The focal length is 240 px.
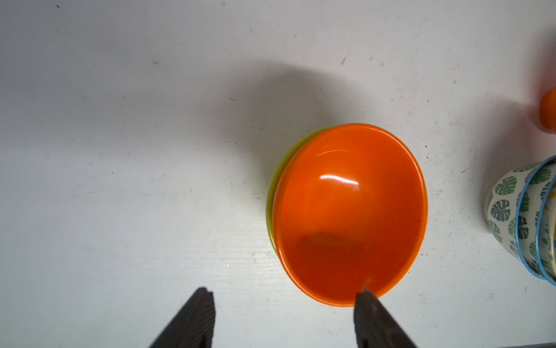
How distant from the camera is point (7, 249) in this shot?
18.6 centimetres

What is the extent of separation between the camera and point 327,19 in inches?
8.61

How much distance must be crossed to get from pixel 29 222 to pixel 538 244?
1.374 ft

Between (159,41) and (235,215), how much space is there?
14.5 cm

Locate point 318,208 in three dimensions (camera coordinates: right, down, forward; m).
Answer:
(0.034, 0.026, 0.205)

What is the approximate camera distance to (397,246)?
0.18 metres

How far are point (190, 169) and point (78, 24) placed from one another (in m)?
0.12

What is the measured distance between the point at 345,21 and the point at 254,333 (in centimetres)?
28.7

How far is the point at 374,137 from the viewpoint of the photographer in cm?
16.5

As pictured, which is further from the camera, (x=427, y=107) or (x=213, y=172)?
(x=427, y=107)

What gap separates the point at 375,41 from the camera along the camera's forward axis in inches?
9.13

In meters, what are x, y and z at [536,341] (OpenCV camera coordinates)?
(0.355, 0.214, 0.332)

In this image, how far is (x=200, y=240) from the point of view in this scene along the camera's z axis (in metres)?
0.22

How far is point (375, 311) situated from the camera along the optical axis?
0.08m

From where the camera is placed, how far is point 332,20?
22.0 cm

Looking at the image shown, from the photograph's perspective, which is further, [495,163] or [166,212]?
[495,163]

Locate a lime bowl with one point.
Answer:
[271, 190]

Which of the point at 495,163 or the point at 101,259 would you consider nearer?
the point at 101,259
